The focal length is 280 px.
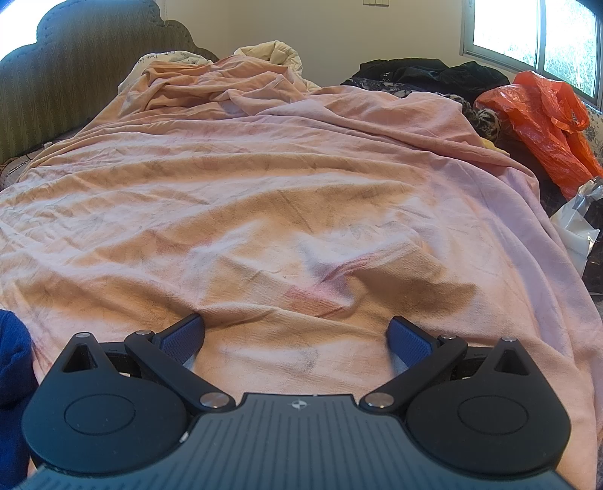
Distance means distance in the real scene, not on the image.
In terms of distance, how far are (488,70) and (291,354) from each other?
881 millimetres

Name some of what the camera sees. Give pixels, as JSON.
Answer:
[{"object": "window", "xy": [534, 29]}]

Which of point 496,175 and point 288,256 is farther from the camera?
point 496,175

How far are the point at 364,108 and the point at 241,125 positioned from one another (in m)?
0.196

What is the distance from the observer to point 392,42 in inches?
52.67

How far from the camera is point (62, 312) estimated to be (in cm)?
12.8

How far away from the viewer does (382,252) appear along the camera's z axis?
0.142m

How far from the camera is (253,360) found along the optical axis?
117mm

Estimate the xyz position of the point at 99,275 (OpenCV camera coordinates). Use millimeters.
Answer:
(-130, 15, 150)

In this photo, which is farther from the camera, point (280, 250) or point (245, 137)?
point (245, 137)

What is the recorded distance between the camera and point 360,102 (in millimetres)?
410

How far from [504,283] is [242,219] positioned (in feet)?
0.600

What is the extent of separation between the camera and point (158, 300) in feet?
0.453

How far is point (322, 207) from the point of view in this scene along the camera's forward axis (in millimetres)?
210

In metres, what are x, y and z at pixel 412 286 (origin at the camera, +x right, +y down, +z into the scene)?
(0.057, 0.017, 0.131)

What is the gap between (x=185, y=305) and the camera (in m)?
0.136

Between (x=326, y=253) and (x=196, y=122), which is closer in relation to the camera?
(x=326, y=253)

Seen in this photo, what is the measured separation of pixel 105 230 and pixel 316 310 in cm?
19.2
